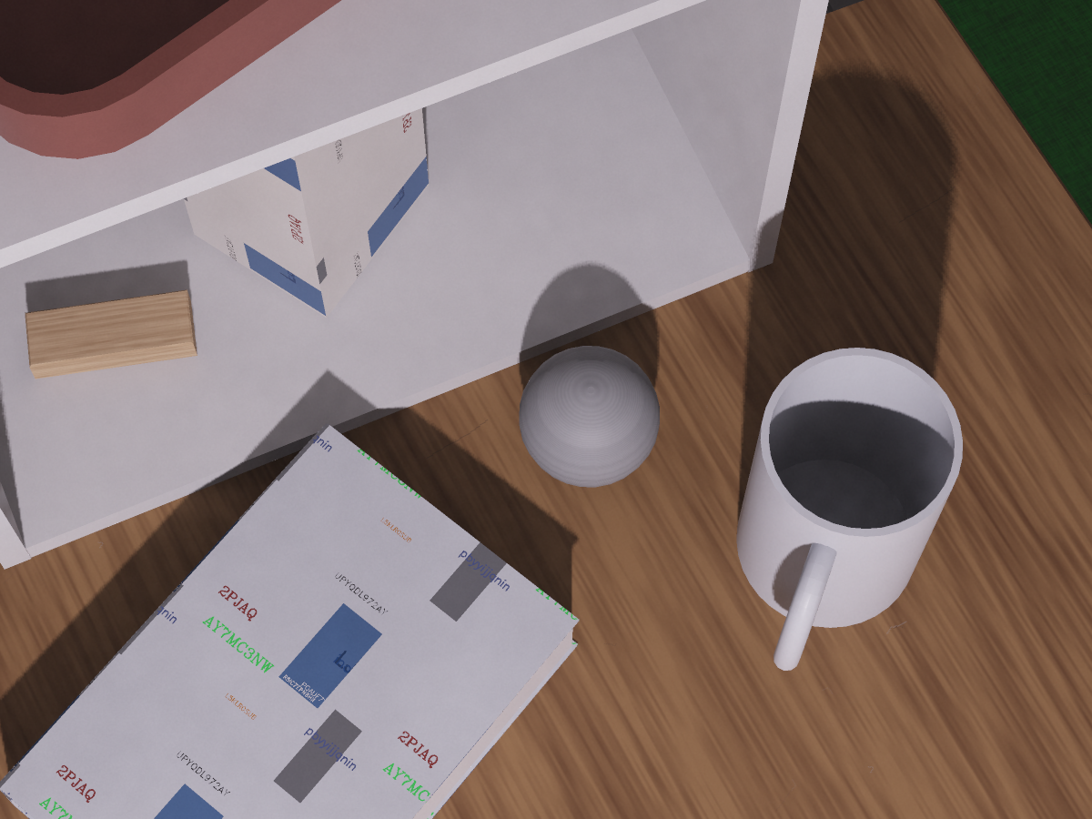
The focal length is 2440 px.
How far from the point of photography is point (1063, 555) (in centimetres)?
99.1

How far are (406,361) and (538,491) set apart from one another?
0.077 metres

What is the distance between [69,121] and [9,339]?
282 millimetres

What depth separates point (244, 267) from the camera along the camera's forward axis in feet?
3.359

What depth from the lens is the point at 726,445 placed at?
39.68 inches

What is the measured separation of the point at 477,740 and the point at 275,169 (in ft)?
0.746

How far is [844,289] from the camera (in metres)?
1.034

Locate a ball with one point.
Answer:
(589,416)

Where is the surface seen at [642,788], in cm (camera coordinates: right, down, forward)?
(3.8, 14.8, 95.5)

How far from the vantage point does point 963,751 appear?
961mm

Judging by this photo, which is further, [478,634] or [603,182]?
[603,182]

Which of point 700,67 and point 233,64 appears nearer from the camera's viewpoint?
point 233,64

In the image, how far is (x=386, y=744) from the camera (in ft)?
3.036

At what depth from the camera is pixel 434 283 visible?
102.1 cm

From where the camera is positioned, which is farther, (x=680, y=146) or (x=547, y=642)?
(x=680, y=146)

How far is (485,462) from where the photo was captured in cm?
100.5

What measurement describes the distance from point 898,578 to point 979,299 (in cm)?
15.1

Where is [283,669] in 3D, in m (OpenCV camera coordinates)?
(-0.101, 0.099, 0.936)
